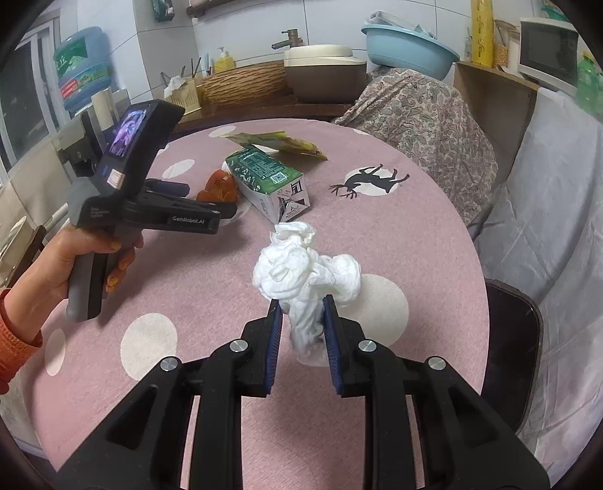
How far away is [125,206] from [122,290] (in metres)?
0.127

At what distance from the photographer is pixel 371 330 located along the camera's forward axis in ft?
0.517

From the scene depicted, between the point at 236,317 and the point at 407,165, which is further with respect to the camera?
the point at 407,165

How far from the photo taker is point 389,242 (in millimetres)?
214

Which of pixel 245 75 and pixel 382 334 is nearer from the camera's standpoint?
pixel 382 334

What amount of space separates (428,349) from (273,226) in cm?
18.8

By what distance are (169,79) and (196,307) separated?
108.6 cm

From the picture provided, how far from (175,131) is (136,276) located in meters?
0.783

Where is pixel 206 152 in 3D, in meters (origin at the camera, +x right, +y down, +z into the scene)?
(-0.193, -0.182, 0.411)

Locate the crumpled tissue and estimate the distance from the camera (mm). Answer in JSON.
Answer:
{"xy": [305, 271], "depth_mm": 112}

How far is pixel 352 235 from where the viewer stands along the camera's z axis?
224 mm

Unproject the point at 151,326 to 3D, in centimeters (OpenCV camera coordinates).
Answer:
(-13.9, 7.7, 16.9)

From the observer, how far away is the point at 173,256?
227 millimetres

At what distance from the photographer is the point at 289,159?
343mm

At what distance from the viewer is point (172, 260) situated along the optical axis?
0.222m

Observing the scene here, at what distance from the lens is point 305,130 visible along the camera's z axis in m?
0.424

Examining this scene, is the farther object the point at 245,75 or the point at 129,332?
the point at 245,75

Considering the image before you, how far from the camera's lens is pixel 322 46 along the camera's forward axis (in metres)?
0.458

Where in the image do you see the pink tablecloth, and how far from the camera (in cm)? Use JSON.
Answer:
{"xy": [189, 287], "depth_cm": 19.8}
